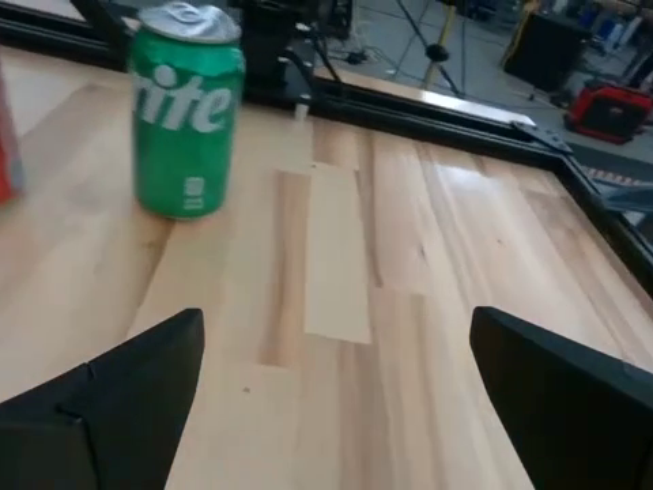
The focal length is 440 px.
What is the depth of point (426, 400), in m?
0.24
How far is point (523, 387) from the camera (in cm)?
8.5
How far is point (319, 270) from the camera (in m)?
0.30
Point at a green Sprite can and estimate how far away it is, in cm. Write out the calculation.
Location: (185, 53)
Endpoints: (134, 110), (236, 110)
Span in the image = 236 - 134 = 102 px
Real span ≈ 5.9 cm
Distance = focal length × real span / span in the image = 440 × 5.9 / 102 = 25.5 cm
